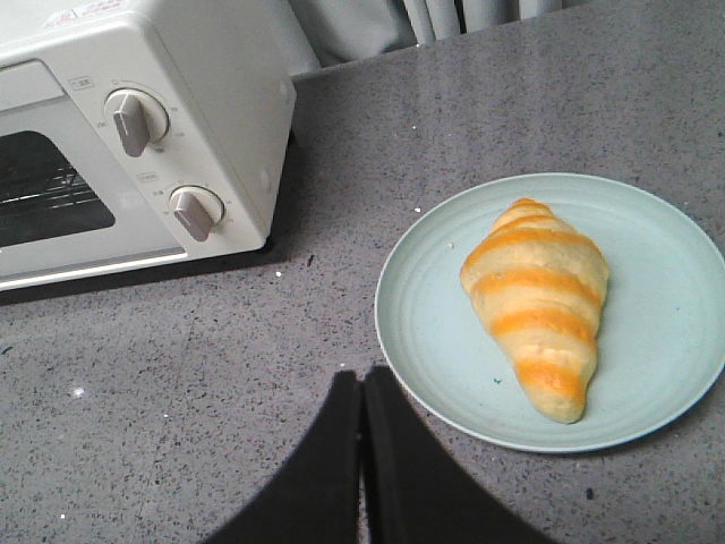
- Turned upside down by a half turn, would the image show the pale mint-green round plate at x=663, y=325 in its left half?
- Yes
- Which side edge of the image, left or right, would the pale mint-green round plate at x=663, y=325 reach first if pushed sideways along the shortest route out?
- Right
